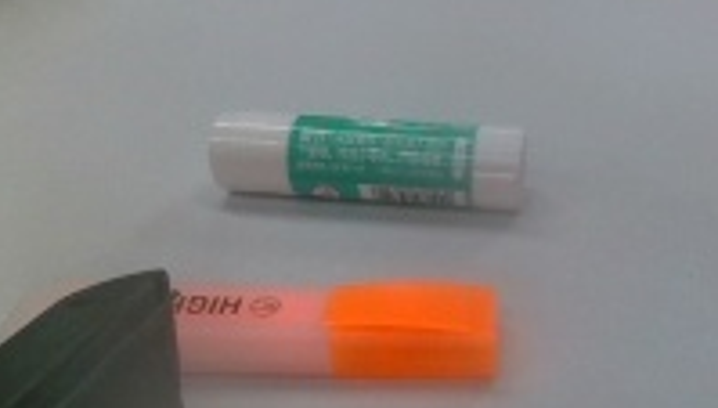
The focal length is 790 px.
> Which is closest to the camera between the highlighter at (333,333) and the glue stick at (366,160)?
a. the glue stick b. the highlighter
b
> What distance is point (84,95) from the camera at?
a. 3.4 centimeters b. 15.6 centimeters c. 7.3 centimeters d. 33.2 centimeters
d
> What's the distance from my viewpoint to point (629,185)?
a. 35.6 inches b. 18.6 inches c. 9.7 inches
c
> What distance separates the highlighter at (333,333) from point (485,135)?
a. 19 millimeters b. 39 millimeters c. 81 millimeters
c
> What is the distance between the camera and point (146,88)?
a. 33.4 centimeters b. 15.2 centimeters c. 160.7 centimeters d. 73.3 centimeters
a
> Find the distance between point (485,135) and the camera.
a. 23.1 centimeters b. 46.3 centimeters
a
